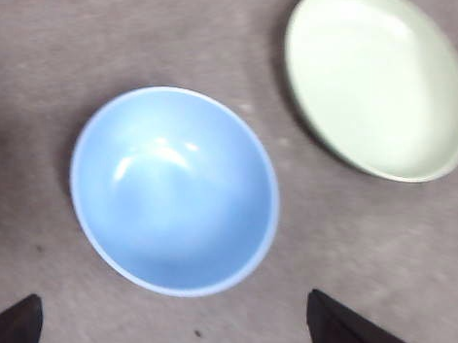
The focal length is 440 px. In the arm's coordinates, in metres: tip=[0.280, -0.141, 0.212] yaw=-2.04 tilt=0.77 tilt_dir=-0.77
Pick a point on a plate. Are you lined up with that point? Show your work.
Plate: pixel (380, 80)
Going straight down, the gripper lands at: (99, 342)
Error right in the picture ≈ 0.253 m
Error up in the picture ≈ 0.244 m
Picture right, in the arm's axes = (cos(yaw), sin(yaw)) = (cos(-2.04), sin(-2.04)) = (-0.452, -0.892)
Picture up, in the arm's axes = (-sin(yaw), cos(yaw)) = (0.892, -0.452)
Move = error right * picture right + error up * picture up = 0.253 * (-0.452, -0.892) + 0.244 * (0.892, -0.452) = (0.103, -0.336) m
Goal = tip + move = (0.280, -0.141) + (0.103, -0.336) = (0.383, -0.477) m
Length of the move = sqrt(0.103^2 + (-0.336)^2) = 0.351 m
Lined up (within 0.02 m)? 0.351 >= 0.02, so no
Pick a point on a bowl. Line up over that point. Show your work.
Bowl: pixel (175, 190)
Going straight down, the gripper lands at: (99, 342)
Error right in the picture ≈ 0.048 m
Error up in the picture ≈ 0.107 m
Picture right, in the arm's axes = (cos(yaw), sin(yaw)) = (cos(-2.04), sin(-2.04)) = (-0.452, -0.892)
Picture up, in the arm's axes = (-sin(yaw), cos(yaw)) = (0.892, -0.452)
Move = error right * picture right + error up * picture up = 0.048 * (-0.452, -0.892) + 0.107 * (0.892, -0.452) = (0.074, -0.091) m
Goal = tip + move = (0.280, -0.141) + (0.074, -0.091) = (0.354, -0.232) m
Length of the move = sqrt(0.074^2 + (-0.091)^2) = 0.117 m
Already lined up (within 0.02 m)? 0.117 >= 0.02, so no
